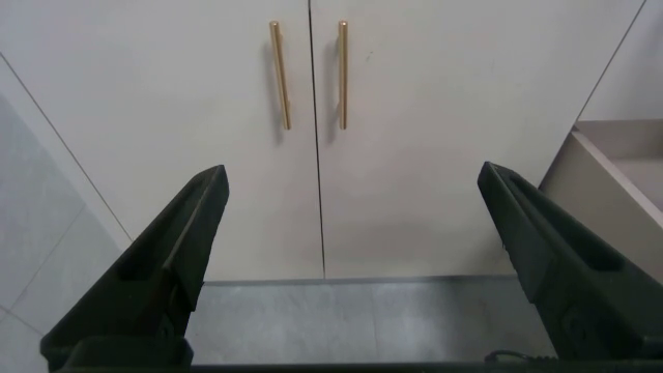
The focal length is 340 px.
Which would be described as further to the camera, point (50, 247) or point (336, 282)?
point (336, 282)

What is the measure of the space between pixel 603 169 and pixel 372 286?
55.6 cm

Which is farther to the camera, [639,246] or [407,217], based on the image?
[407,217]

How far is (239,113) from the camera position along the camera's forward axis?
1.531 ft

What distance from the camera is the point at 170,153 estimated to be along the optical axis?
51.6 cm

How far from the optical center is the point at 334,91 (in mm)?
448

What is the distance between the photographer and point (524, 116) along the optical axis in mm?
486

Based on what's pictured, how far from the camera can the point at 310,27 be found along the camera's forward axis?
1.259 feet

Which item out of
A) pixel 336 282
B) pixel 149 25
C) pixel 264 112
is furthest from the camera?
pixel 336 282

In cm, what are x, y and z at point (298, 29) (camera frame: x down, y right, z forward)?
(-18.2, -3.6, 38.5)

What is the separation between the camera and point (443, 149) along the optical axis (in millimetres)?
525

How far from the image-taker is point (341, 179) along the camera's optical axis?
1.856ft

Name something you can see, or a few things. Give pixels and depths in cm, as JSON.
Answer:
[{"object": "grey floor", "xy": [352, 310], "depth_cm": 82.8}]

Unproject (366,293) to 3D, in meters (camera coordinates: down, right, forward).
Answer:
(0.266, 0.092, 0.855)

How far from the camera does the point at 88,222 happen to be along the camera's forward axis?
0.598 meters

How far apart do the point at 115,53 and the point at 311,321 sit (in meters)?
0.667

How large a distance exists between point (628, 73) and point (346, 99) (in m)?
0.376

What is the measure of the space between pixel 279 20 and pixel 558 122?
426 millimetres
